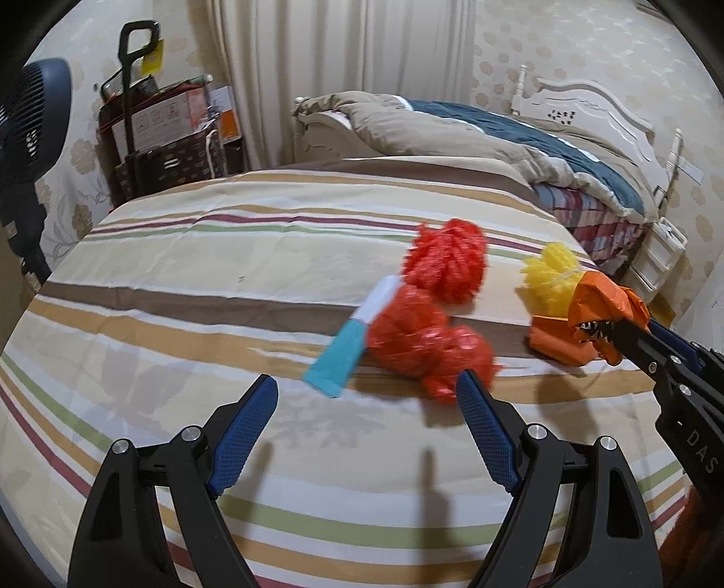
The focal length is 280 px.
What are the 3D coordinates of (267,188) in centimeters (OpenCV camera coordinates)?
(-13.0, -15.6, 33.4)

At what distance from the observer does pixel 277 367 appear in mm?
160

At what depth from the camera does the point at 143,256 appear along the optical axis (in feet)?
0.776

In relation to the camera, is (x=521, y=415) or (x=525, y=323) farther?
(x=525, y=323)

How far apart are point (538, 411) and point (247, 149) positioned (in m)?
1.960

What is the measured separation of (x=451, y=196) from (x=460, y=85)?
2.408m

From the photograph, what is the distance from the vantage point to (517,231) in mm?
291

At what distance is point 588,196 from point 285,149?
181.6 cm

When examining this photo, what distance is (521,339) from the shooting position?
0.595 feet

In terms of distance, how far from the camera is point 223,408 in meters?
0.082

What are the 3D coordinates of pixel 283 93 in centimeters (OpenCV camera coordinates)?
(-53.0, -138.5, 137.7)

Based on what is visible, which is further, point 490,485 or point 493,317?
point 493,317

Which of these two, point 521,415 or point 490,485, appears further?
point 521,415

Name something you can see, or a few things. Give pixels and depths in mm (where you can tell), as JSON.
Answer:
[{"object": "fan", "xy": [32, 118]}, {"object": "red plastic wad", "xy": [426, 348], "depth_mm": 141}, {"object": "teal-and-white wrapper", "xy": [351, 339], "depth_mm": 170}]

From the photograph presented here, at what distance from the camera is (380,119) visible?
0.602 metres

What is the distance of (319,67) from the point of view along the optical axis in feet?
4.356

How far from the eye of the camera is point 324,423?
139 millimetres
